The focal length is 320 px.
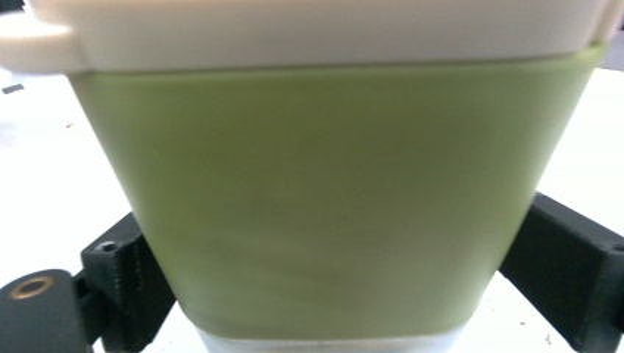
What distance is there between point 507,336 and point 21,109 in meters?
0.414

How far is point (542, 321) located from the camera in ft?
0.420

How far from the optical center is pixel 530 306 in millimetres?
132

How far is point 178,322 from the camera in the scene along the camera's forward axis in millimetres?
129

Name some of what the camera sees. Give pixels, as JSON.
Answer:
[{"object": "pale green tub", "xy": [331, 199]}, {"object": "cream lid", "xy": [309, 30]}]

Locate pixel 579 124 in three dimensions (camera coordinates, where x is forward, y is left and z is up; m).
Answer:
(0.244, -0.206, 0.040)

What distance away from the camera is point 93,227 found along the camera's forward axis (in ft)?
0.584

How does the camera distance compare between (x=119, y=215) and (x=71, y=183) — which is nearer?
(x=119, y=215)

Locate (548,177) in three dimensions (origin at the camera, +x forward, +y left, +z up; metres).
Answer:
(0.196, -0.146, -0.001)

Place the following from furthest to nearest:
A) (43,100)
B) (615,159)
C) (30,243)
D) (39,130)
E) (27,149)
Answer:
1. (43,100)
2. (39,130)
3. (27,149)
4. (615,159)
5. (30,243)

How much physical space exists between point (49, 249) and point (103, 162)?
7.8 cm

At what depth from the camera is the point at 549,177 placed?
0.196 meters

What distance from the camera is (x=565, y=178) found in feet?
0.639

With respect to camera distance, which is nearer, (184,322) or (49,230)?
(184,322)

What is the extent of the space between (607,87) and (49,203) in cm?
45.4

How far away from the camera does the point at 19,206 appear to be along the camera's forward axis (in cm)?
19.4

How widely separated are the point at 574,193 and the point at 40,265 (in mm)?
291

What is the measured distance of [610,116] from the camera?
25.0cm
